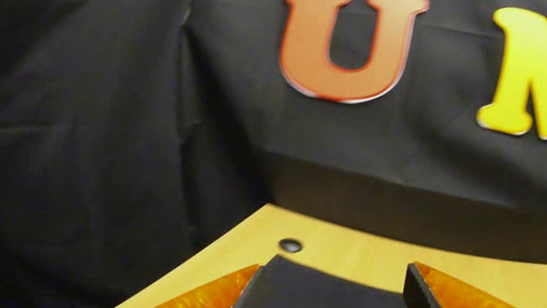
Prompt: From this vantage point, how far off is point column 193, row 2? Use mm.
Response: 669 mm

Prompt: Guess how far point column 280, row 131 is from the lens. Use mm.
Response: 642 mm

Prompt: Which is more close to camera, point column 414, row 254 or point column 172, row 177?
Response: point column 414, row 254

